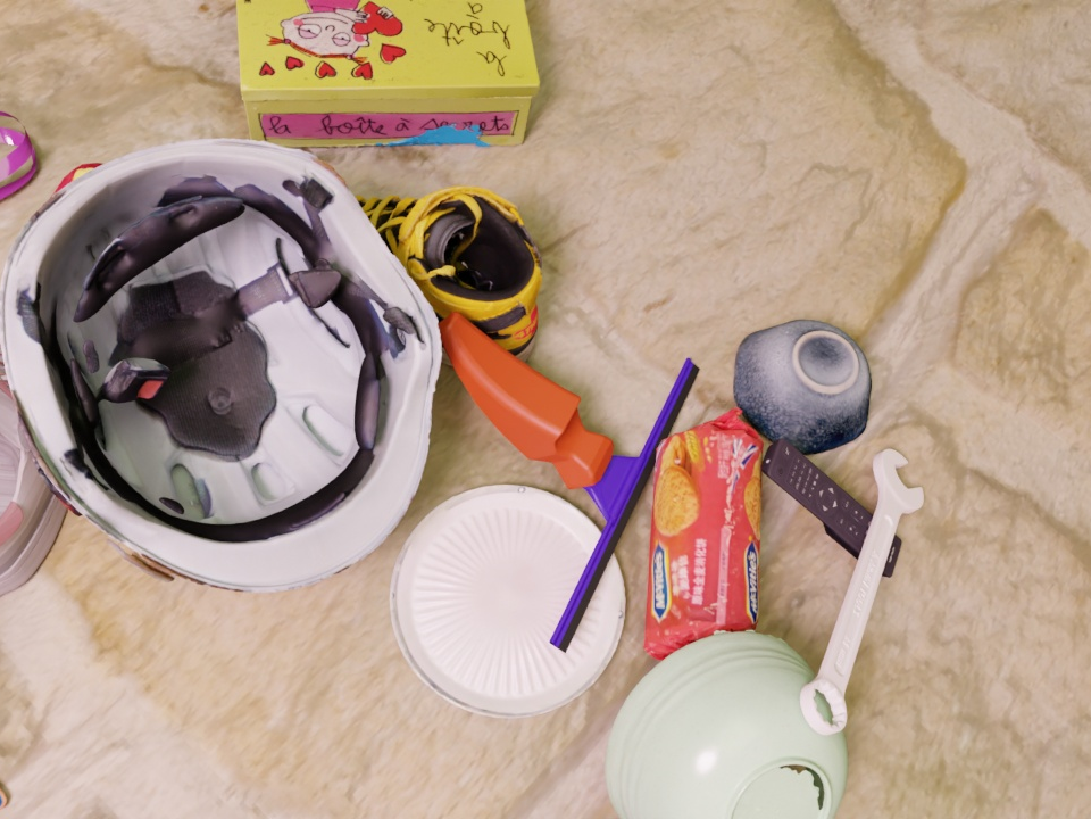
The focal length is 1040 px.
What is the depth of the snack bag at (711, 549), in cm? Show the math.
Endpoints: (709, 421), (701, 638)
True size ≈ 14.6 cm
Size in the image = √((709 - 701)² + (638 - 421)²) = 217 px
Distance from the camera = focal length × true size / size in the image = 1040 × 14.6 / 217 = 70.0 cm
